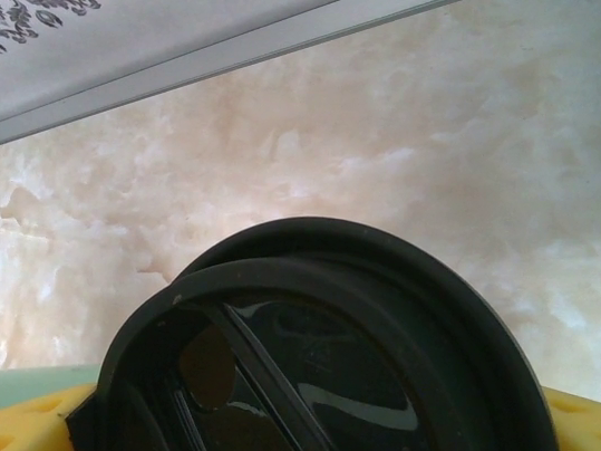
- How far into the scene is the surface at (463, 11), counting from the camera?
- around 7.9 inches
- Estimate the camera's range to the surface at (310, 317).
- around 2.9 inches
- Guess how far the surface at (396, 395) is from the lens.
- around 2.6 inches
- Looking at this photo, what's the depth of the surface at (31, 164)?
- around 13.0 inches
